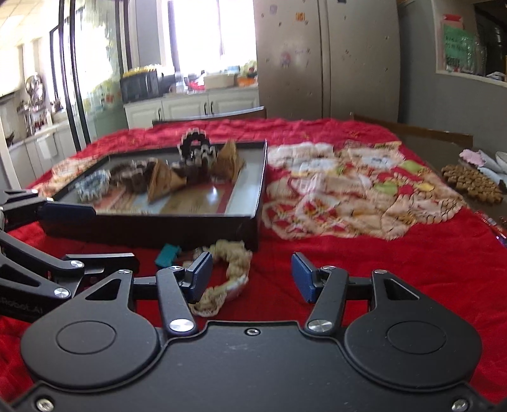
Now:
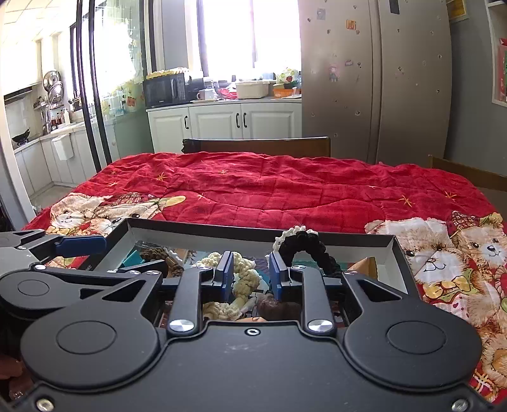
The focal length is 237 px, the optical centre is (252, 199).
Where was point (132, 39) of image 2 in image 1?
[109, 40]
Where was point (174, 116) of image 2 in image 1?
[149, 109]
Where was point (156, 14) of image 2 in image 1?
[130, 16]
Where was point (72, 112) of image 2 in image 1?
[53, 114]
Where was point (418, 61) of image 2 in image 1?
[365, 44]
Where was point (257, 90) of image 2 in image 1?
[222, 81]
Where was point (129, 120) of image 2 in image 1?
[108, 116]
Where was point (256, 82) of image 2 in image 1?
[222, 74]
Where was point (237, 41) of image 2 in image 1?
[205, 38]
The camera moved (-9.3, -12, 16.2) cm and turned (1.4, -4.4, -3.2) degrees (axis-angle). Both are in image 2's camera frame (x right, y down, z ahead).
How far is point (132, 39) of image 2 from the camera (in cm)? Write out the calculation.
Match in image 1: (109, 40)
Lens distortion: too large to triangulate
Depth ≈ 164.7 cm
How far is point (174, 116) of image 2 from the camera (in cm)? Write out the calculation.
Match in image 1: (149, 109)
Lens distortion: too large to triangulate
Depth ≈ 183.9 cm
